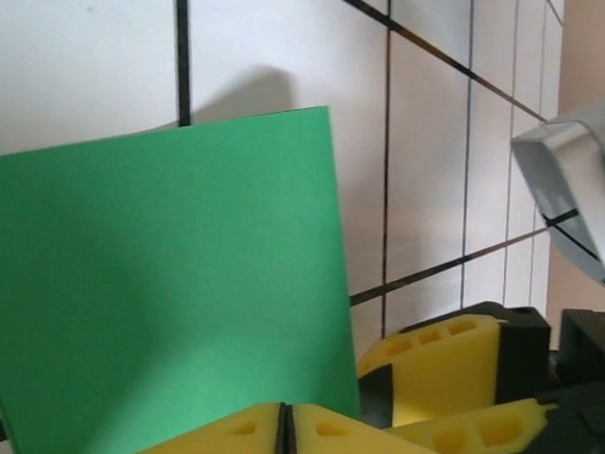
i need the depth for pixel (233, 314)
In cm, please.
Roughly 11.4 cm from the viewpoint.
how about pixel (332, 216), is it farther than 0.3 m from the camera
no
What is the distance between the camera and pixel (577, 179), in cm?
Depth: 11.2 cm.
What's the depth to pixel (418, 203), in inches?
About 8.4 in from the camera.
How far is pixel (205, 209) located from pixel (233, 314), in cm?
Close to 2.7 cm.
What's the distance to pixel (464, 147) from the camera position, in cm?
I'd estimate 26.3 cm.
